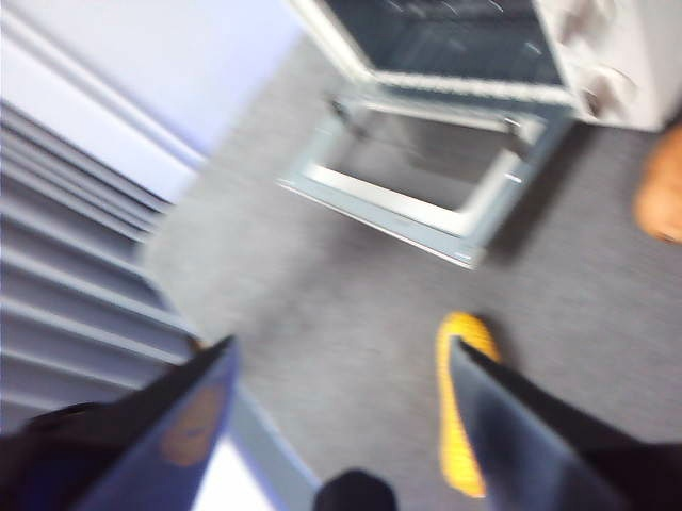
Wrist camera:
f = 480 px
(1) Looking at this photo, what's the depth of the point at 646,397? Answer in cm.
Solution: 32 cm
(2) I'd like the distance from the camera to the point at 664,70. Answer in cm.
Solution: 34 cm
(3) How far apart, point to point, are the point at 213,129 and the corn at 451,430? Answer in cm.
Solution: 130 cm
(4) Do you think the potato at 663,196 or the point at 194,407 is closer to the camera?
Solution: the point at 194,407
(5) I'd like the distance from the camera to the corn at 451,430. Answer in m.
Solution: 0.34 m
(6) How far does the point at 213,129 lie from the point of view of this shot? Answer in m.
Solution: 1.44 m
